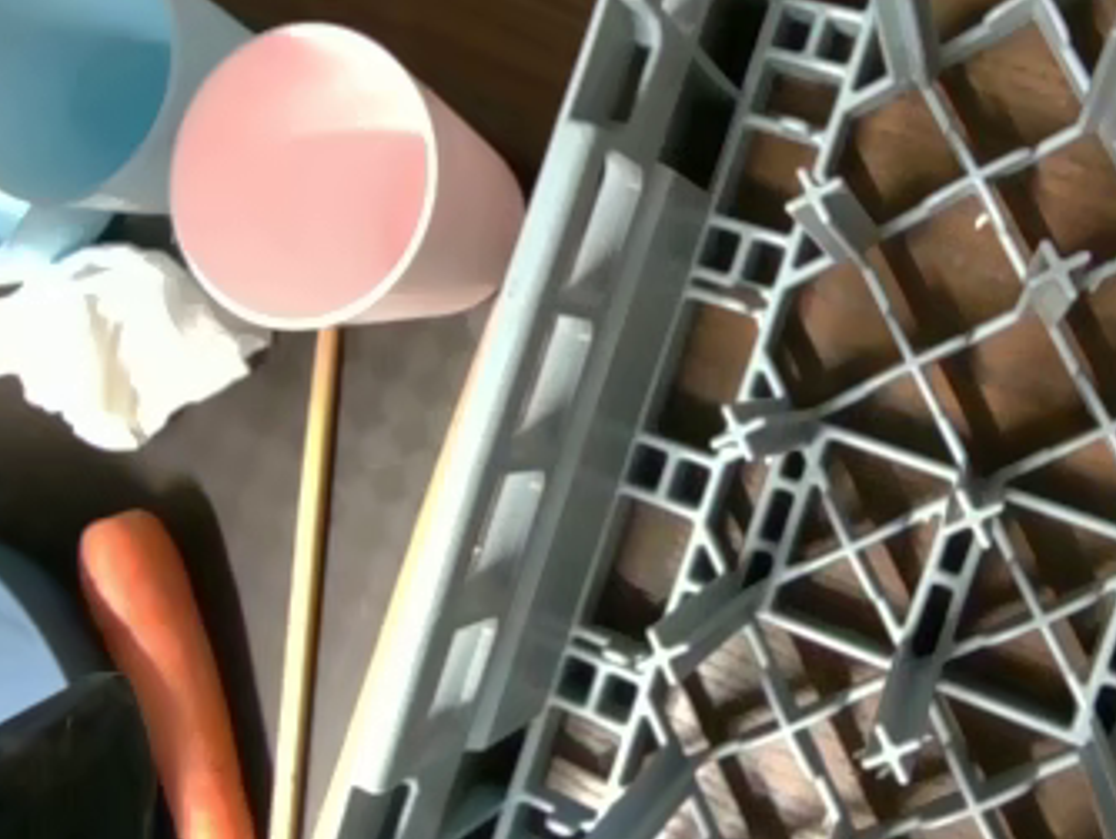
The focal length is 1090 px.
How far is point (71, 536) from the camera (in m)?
0.382
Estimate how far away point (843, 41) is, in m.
0.317
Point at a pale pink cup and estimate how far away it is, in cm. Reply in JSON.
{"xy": [342, 192], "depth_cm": 31.5}
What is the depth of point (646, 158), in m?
0.269
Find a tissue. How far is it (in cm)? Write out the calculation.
Pixel: (121, 349)
Edges: (23, 285), (176, 410)
Apparent size = sqrt((176 - 23)^2 + (410 - 285)^2) = 198 px
Real size ≈ 6.5 cm
Depth = focal length * real size / apparent size = 1090 * 6.5 / 198 = 35.8 cm
